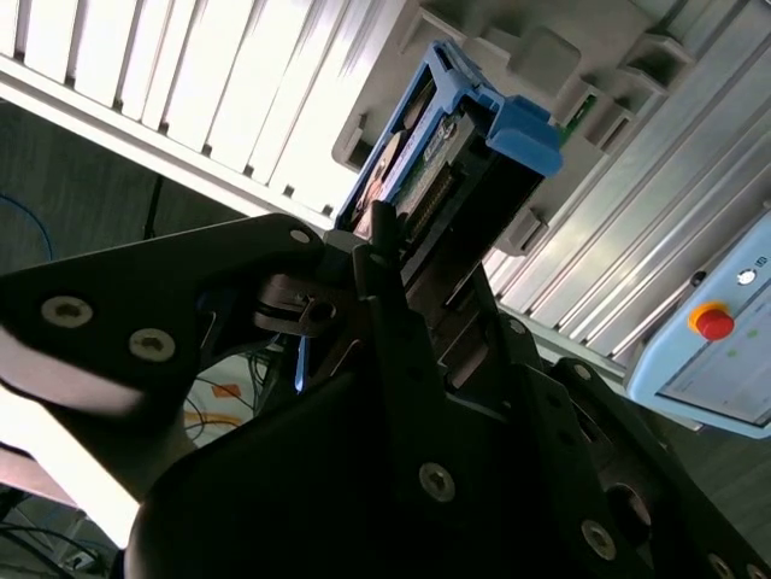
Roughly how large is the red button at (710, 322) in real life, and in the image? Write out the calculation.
Physical span ≈ 3.7 cm
Endpoints: (701, 303), (719, 339)
Span in pixels = √((719 − 701)² + (339 − 303)²) = 40 px
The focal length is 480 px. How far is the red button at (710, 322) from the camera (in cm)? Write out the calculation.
Depth = focal length × physical span / span in pixels = 480 × 3.7 / 40 = 44.4 cm
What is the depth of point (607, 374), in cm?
55.3
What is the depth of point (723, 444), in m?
1.908
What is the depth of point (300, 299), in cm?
10.9
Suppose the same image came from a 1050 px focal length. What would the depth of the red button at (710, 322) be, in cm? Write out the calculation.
Depth = focal length × physical span / span in pixels = 1050 × 3.7 / 40 = 97.1 cm
